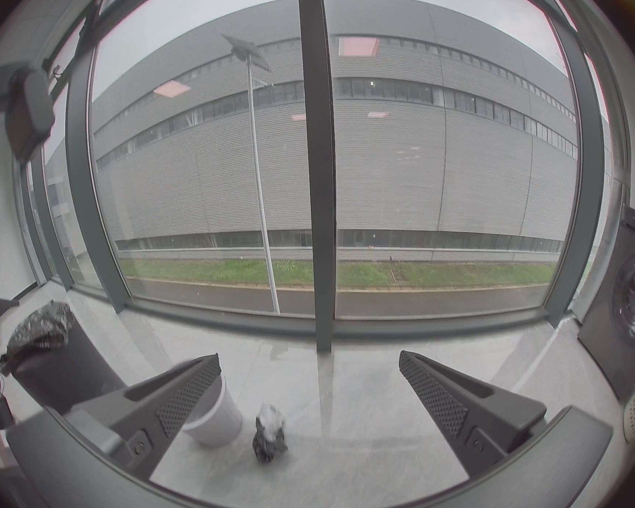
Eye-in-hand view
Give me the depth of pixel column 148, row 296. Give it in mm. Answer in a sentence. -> From the viewpoint of this photo, pixel column 148, row 296 is 994 millimeters away.
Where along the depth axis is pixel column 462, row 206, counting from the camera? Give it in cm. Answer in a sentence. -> The depth of pixel column 462, row 206 is 63.7 centimeters.
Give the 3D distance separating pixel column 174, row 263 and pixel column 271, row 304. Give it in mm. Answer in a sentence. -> The segment joining pixel column 174, row 263 and pixel column 271, row 304 has a length of 588 millimeters.
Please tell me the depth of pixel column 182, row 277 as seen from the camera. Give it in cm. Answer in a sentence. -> In camera coordinates, pixel column 182, row 277 has a depth of 89.4 centimeters.
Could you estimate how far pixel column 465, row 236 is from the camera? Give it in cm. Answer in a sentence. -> The camera is separated from pixel column 465, row 236 by 68.6 centimeters.
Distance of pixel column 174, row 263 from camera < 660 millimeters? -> no
